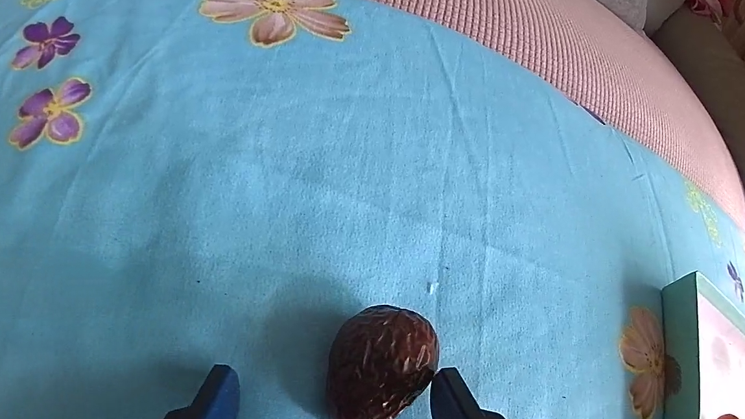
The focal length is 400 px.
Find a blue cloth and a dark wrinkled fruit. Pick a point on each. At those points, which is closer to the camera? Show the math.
Blue cloth: pixel (238, 196), depth ≈ 14.7 cm
Dark wrinkled fruit: pixel (382, 360), depth ≈ 11.4 cm
Comparison: 11.4 < 14.7
Closer: dark wrinkled fruit
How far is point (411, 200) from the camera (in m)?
0.17
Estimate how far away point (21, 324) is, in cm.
10.6
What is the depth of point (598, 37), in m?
0.35
